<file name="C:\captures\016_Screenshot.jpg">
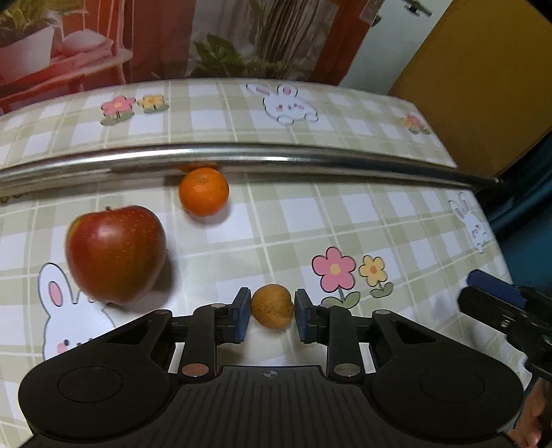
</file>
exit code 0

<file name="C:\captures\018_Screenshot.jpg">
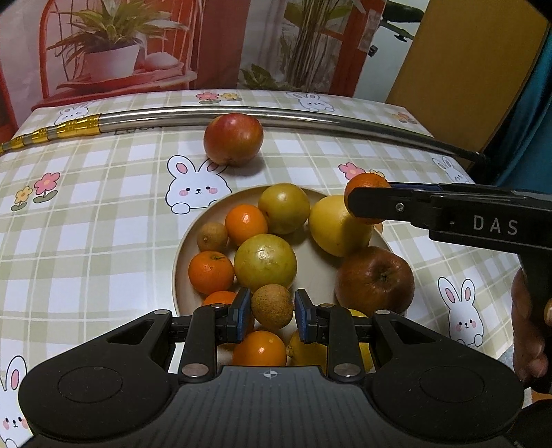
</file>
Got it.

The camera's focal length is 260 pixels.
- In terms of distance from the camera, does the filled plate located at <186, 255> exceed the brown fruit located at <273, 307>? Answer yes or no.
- Yes
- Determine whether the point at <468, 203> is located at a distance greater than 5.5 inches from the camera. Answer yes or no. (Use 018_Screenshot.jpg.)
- No
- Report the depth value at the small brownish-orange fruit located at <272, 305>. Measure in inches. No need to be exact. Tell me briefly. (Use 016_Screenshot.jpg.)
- Somewhere near 6 inches.
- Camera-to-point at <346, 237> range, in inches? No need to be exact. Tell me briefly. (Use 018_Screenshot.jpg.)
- Approximately 8 inches.
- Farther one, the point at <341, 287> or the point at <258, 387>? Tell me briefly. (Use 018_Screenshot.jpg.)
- The point at <341, 287> is more distant.
